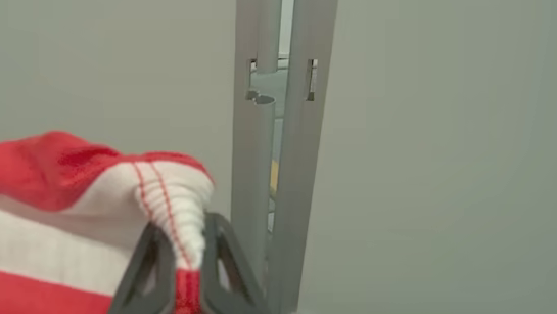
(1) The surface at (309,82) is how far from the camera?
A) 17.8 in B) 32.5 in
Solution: A
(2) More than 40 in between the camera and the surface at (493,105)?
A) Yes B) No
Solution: B
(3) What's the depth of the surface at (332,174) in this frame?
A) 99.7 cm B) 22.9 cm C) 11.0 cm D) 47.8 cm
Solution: D
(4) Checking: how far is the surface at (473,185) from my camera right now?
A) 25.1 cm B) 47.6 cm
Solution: B
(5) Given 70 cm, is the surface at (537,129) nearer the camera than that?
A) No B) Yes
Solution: B
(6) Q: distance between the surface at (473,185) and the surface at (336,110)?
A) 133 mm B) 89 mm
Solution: A
